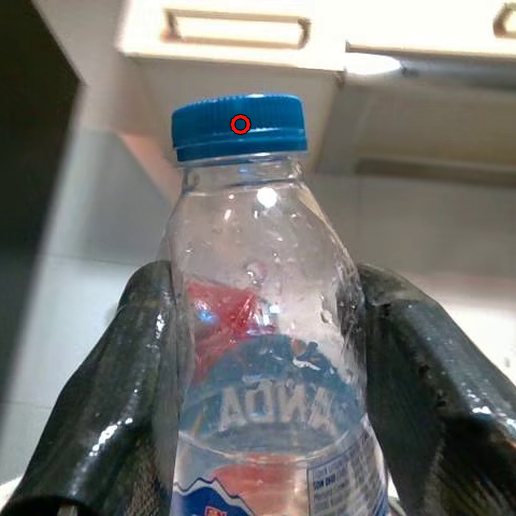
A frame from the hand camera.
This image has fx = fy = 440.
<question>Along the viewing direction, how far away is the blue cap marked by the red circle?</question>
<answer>Approximately 3.2 inches.</answer>
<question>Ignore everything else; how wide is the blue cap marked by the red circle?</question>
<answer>0.4 inches, roughly.</answer>
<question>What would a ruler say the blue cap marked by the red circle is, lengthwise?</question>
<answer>around 1.1 inches</answer>
